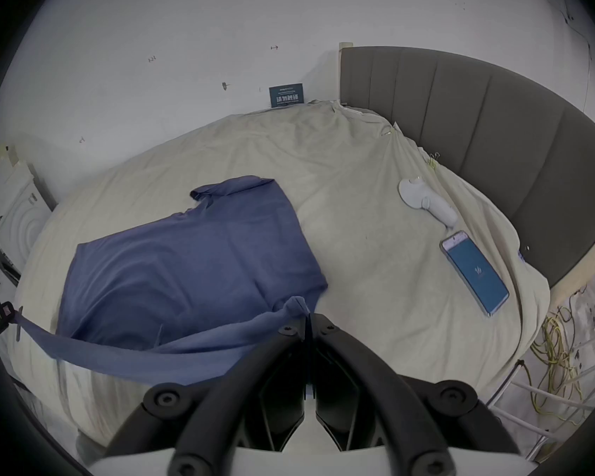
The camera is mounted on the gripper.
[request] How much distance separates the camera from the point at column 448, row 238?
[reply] around 283 mm
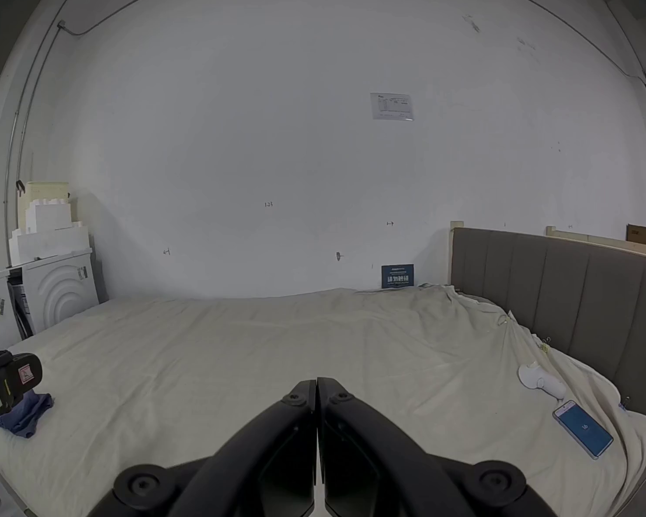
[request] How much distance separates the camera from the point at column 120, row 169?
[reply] around 1199 mm
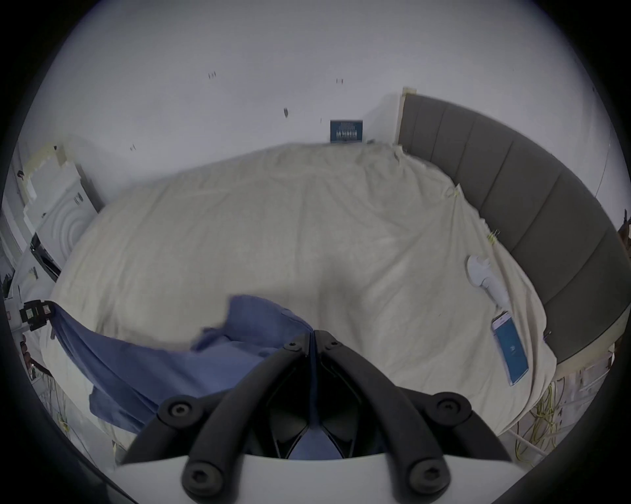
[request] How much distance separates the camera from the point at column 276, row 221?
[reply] around 439 mm
